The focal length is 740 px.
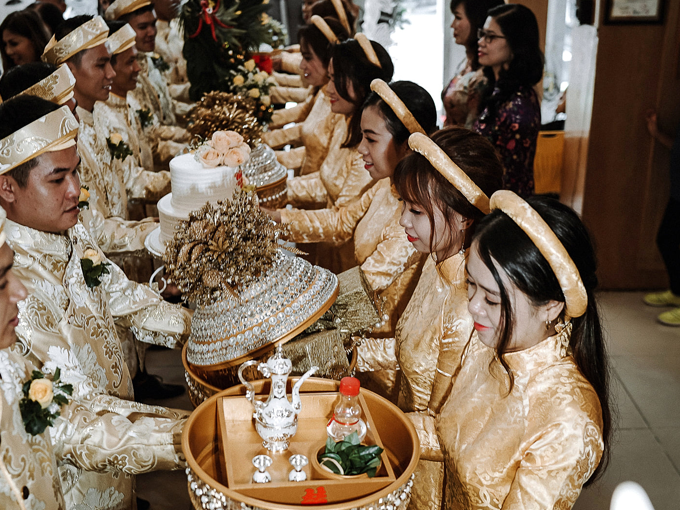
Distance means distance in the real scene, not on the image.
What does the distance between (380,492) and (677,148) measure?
4076 mm

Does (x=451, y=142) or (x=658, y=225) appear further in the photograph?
(x=658, y=225)

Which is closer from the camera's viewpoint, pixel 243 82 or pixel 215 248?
pixel 215 248

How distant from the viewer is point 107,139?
3.94 meters

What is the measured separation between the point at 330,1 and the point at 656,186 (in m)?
2.84

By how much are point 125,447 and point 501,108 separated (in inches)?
123

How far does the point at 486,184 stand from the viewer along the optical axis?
8.03ft

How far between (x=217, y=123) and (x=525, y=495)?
3001mm

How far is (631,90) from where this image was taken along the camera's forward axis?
204 inches

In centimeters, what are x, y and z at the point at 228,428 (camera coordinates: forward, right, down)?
(201, -31, 47)

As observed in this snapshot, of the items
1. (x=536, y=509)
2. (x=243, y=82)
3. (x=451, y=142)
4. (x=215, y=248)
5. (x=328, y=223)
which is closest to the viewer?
(x=536, y=509)

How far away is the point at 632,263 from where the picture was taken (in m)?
5.57

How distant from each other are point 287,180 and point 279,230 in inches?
87.8

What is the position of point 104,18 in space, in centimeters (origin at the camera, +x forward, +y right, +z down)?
(525, -169, -170)

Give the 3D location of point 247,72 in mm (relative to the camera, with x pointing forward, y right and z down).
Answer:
(5493, -687, -1355)

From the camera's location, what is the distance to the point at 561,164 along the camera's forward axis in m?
6.29

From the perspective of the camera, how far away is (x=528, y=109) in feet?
14.3

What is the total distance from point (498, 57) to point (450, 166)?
2.53m

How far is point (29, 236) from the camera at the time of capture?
7.21 ft

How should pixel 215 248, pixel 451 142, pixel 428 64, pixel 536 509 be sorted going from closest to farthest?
pixel 536 509 < pixel 215 248 < pixel 451 142 < pixel 428 64

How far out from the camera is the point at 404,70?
33.2 feet

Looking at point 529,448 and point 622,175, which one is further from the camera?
point 622,175

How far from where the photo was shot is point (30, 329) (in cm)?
206
